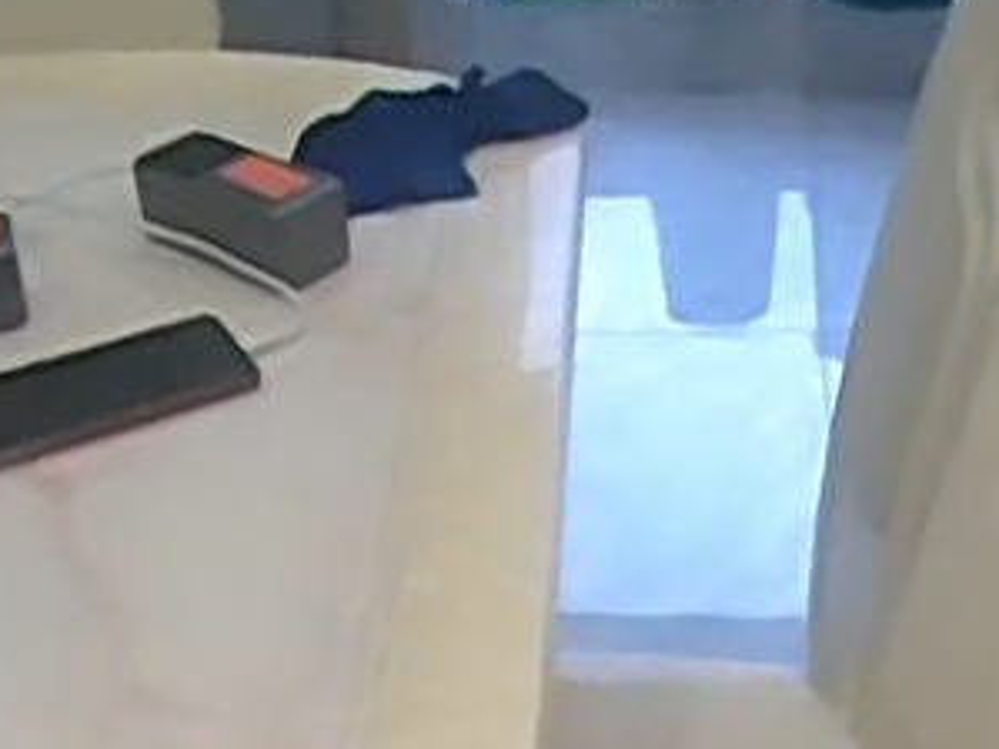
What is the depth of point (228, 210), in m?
1.135
